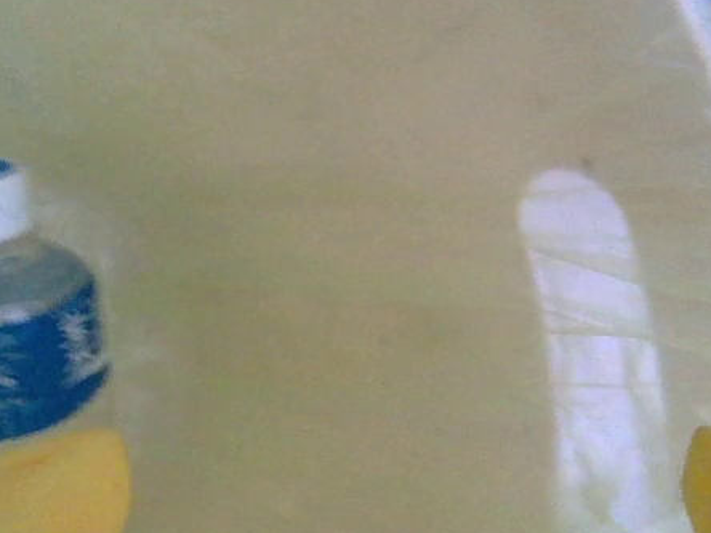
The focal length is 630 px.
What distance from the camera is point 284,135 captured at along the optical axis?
0.581 feet

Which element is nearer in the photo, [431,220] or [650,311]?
[650,311]

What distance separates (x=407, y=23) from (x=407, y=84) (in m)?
0.015

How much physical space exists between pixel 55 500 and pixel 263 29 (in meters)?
0.113

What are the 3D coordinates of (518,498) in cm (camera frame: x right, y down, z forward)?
(4.0, 5.7, 15.5)

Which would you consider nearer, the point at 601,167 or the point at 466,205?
the point at 601,167

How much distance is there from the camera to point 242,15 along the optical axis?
5.97 inches

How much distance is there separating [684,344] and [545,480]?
49 mm

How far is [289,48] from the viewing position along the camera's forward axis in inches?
6.00

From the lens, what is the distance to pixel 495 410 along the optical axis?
15.9 centimetres

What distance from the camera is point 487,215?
0.145 metres

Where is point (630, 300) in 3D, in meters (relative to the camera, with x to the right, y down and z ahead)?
(0.057, 0.007, 0.127)

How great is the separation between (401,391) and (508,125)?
0.283ft

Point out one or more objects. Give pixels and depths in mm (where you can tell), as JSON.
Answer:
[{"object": "bin", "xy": [380, 77], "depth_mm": 143}, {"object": "blue-labelled bottle", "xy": [2, 319]}]

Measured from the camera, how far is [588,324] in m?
0.136

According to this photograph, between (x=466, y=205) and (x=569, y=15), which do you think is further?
(x=466, y=205)

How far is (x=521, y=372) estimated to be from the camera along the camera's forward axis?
15.2 centimetres

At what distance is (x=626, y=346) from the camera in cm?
13.0
